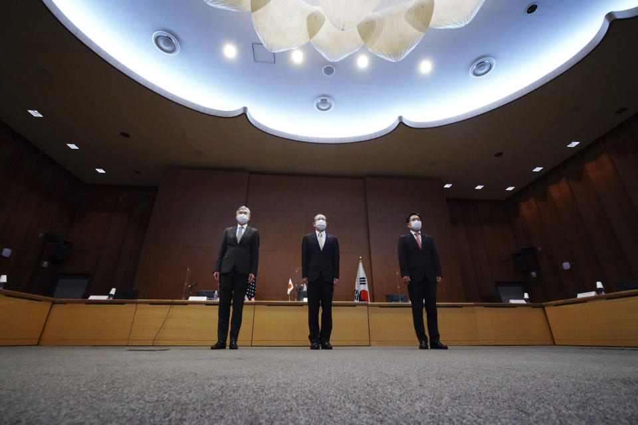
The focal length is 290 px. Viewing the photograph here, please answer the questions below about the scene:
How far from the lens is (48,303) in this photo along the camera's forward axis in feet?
14.1

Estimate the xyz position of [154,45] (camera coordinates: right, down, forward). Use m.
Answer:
(-2.77, -2.82, 4.90)

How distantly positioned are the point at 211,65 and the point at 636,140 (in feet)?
27.1

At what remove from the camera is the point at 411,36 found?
12.7ft

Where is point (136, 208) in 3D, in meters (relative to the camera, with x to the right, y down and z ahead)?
(-5.16, -0.12, 8.22)

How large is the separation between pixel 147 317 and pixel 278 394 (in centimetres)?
446

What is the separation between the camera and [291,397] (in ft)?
2.17

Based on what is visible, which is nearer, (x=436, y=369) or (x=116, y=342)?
(x=436, y=369)

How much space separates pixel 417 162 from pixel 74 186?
9171 millimetres

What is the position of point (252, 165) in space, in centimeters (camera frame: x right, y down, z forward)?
(-170, -120, 741)

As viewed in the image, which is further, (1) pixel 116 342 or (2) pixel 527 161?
(2) pixel 527 161

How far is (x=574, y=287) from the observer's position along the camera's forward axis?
6820mm

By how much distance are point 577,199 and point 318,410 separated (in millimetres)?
8719

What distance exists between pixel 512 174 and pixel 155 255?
9154 millimetres

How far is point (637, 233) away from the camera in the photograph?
5.55 m

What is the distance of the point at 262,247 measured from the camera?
6.94m

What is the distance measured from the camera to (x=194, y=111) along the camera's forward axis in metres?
5.52

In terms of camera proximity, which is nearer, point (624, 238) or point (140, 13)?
point (140, 13)

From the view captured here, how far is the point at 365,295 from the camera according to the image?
5.23m

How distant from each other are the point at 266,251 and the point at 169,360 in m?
5.43

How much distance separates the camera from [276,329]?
13.9 feet

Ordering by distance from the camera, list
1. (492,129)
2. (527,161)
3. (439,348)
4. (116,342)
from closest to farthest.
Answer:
(439,348) < (116,342) < (492,129) < (527,161)

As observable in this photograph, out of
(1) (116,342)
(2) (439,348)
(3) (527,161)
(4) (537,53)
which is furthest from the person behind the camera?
(3) (527,161)
